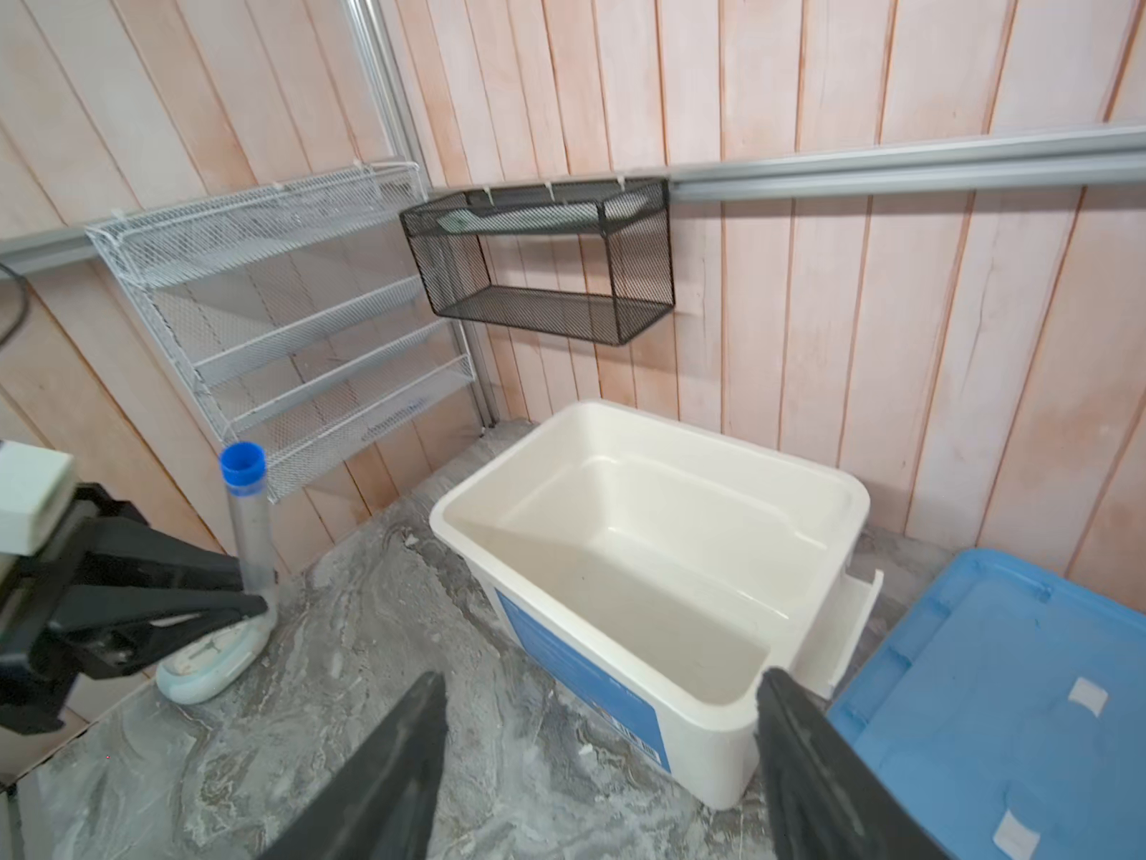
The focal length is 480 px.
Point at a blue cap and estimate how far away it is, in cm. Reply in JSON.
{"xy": [244, 458], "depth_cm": 20.5}
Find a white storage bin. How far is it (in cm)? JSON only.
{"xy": [655, 545], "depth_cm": 58.2}
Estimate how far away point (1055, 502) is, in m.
0.447
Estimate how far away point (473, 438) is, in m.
0.961
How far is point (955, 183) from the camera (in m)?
0.351
